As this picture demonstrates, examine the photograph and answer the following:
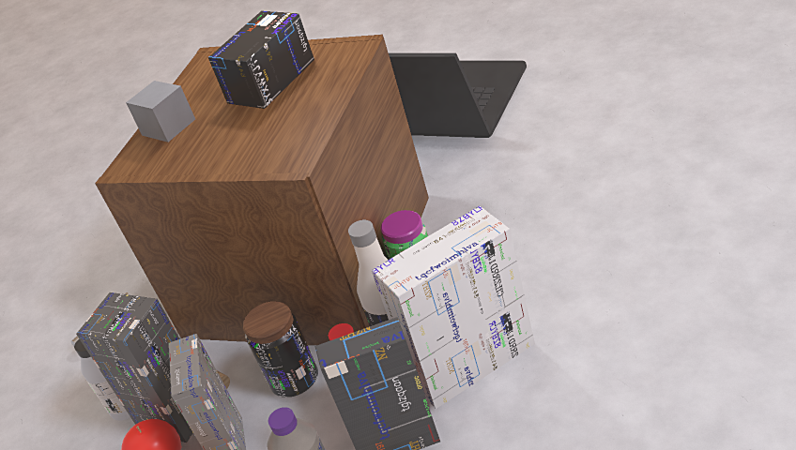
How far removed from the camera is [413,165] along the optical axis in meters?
1.46

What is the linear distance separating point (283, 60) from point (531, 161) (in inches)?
18.02

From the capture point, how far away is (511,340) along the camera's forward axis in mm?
1207

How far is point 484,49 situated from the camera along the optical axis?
6.009 ft

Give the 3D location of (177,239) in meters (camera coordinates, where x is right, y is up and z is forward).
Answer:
(-0.288, -0.019, 1.255)

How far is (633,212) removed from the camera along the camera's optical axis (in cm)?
138.2

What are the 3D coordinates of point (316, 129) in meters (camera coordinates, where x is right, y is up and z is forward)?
(-0.101, 0.119, 1.197)

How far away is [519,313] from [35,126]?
4.229ft

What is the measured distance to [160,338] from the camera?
3.890 ft

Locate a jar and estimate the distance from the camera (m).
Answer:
(280, 349), 1.204 m

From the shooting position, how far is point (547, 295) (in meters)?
1.30

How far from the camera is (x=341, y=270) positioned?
1.22 m

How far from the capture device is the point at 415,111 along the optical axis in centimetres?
159.8

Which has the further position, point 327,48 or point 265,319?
point 327,48

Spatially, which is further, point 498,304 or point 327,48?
point 327,48

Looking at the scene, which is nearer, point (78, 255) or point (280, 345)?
point (280, 345)

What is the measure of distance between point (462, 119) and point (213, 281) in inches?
20.46

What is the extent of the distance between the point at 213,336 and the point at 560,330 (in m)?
0.50
